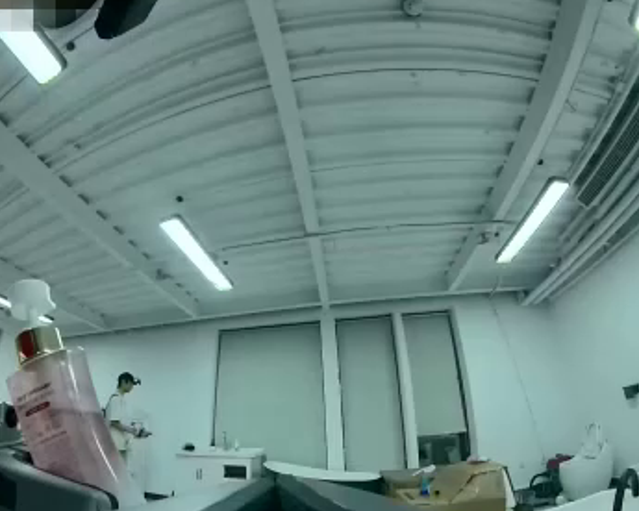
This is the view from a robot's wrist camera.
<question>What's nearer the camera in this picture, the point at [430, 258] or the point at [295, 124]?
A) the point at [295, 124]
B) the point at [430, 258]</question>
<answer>A</answer>
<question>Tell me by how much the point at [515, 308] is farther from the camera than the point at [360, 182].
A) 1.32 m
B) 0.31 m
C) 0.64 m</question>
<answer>A</answer>
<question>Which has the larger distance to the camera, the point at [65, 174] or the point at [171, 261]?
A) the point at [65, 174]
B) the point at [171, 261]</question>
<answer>B</answer>
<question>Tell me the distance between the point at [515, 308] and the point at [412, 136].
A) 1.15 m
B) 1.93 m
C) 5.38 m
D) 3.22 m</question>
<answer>D</answer>
